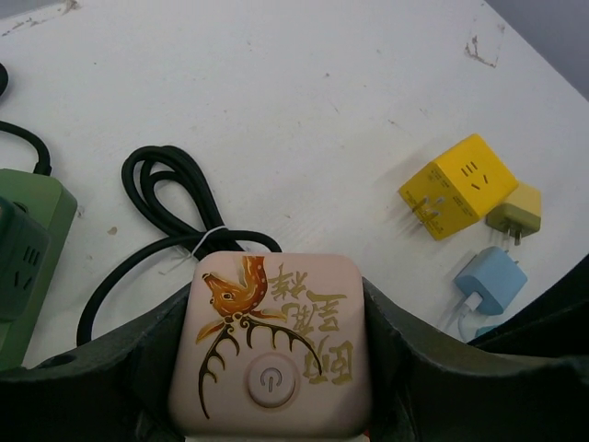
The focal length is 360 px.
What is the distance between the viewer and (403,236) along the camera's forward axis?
318mm

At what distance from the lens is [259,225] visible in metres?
0.289

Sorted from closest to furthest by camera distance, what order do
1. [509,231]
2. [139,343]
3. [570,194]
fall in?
1. [139,343]
2. [509,231]
3. [570,194]

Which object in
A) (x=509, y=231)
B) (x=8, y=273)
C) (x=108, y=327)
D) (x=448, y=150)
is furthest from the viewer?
(x=509, y=231)

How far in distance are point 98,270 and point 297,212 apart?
154 millimetres

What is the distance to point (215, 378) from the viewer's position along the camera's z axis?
2.84 inches

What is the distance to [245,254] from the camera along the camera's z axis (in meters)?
0.114

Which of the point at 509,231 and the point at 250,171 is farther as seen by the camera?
the point at 509,231

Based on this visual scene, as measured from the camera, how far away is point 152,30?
1.076 ft

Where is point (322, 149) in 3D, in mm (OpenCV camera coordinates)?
(20, -68, 328)

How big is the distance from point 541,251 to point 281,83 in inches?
11.95

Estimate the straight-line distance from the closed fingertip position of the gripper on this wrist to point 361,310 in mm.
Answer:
50

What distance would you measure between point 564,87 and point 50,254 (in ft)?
1.893

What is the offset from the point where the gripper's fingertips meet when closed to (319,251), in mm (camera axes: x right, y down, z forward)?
(24, -2, 145)

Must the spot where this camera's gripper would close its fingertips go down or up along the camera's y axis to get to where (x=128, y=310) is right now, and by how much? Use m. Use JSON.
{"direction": "down", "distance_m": 0.035}

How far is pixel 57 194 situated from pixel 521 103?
1.560 ft

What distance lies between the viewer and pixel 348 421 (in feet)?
0.177

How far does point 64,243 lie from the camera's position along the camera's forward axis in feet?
0.817

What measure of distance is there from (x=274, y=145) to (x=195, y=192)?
84 mm

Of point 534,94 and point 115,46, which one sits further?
point 534,94

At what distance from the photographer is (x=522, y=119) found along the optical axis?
41.0cm

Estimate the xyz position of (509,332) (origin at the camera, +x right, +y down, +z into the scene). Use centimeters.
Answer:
(9.5, 4.9, 16.1)

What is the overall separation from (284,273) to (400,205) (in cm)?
23.9

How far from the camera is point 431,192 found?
0.298 m

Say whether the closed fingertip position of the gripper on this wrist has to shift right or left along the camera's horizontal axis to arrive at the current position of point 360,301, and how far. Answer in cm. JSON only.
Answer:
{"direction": "right", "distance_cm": 2.6}

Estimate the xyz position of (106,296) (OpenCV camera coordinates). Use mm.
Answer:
(-133, 50, 244)
